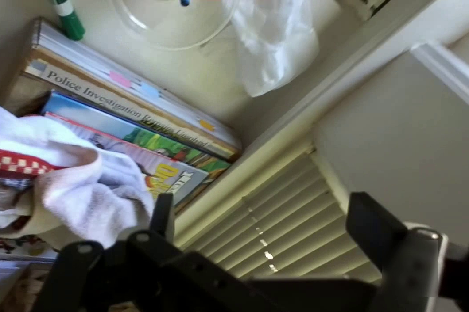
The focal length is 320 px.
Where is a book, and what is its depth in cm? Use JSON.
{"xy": [64, 67], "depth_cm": 30.8}
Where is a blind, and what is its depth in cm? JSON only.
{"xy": [279, 234], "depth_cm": 46.1}
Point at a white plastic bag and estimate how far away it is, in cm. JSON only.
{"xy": [271, 22], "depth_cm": 34.4}
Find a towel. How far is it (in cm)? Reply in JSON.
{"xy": [33, 182], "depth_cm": 33.2}
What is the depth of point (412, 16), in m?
0.336
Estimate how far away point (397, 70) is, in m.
0.369
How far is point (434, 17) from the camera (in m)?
0.338
